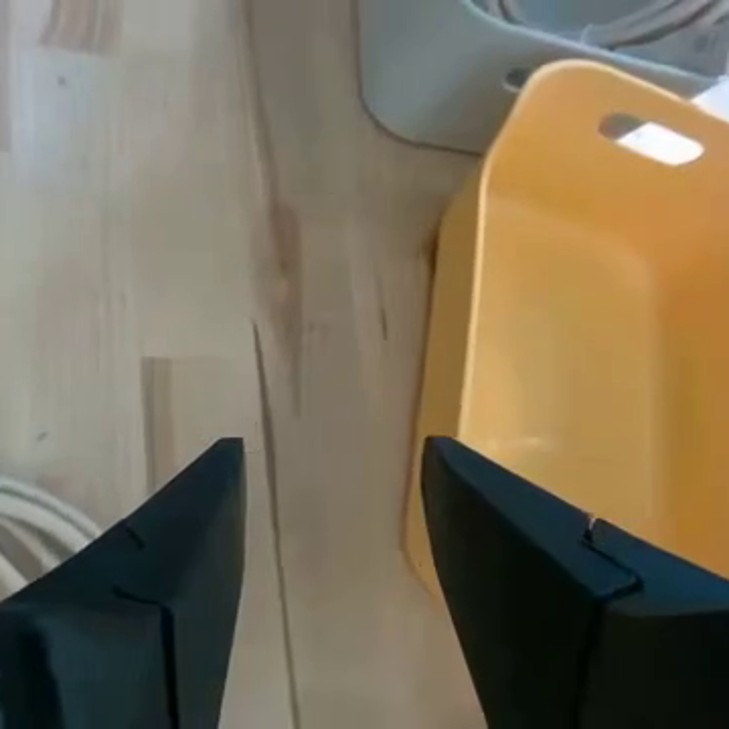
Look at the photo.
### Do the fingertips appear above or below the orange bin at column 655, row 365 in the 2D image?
Below

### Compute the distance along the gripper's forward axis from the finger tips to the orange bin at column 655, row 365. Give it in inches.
About 7.3in

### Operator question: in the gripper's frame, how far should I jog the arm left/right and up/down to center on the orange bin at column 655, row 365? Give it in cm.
Right by 15.8cm and down by 5.0cm

